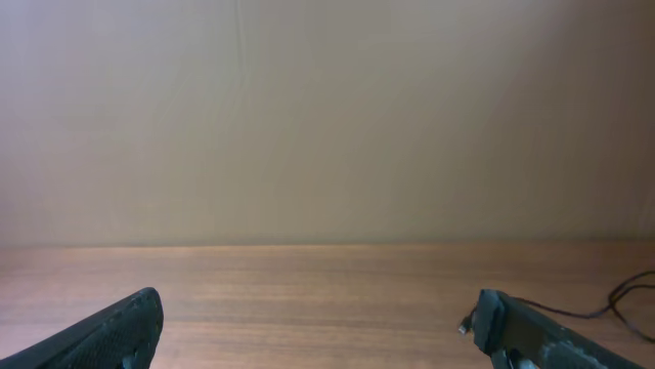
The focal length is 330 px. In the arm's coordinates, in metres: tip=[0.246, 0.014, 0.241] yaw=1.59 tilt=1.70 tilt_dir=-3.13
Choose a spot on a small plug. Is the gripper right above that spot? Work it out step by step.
Small plug: at (465, 328)
Going straight down, the gripper lands: below the image
Gap right in the image ≈ 0.158 m
Gap up in the image ≈ 0.270 m
Image right, in the arm's axes = (cos(yaw), sin(yaw)) = (cos(1.59), sin(1.59)) = (-0.019, 1.000)
Image up, in the arm's axes = (-sin(yaw), cos(yaw)) = (-1.000, -0.019)
Move = gap right * image right + gap up * image up = 0.158 * (-0.019, 1.000) + 0.270 * (-1.000, -0.019) = (-0.273, 0.153) m
Target = tip + move = (0.246, 0.014) + (-0.273, 0.153) = (-0.027, 0.167) m
Distance to move = sqrt((-0.273)^2 + 0.153^2) = 0.313 m
Lined up (within 0.02 m)? 0.313 >= 0.02, so no
